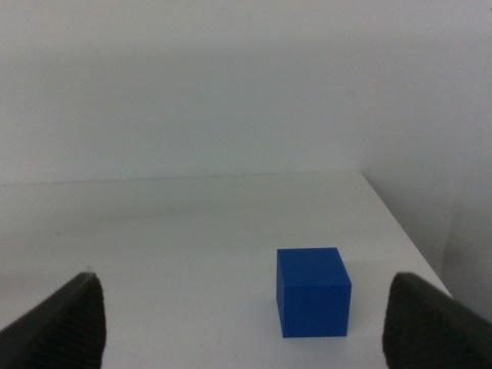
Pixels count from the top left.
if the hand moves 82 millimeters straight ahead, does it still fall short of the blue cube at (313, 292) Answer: Yes.
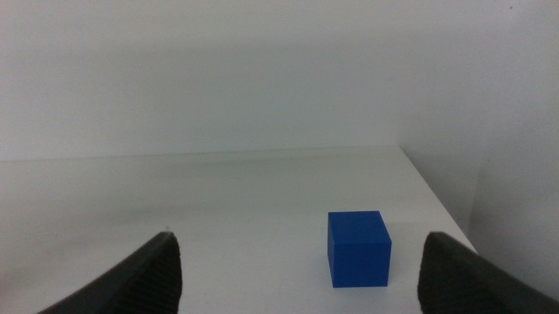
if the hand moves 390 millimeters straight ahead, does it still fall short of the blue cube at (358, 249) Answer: No.
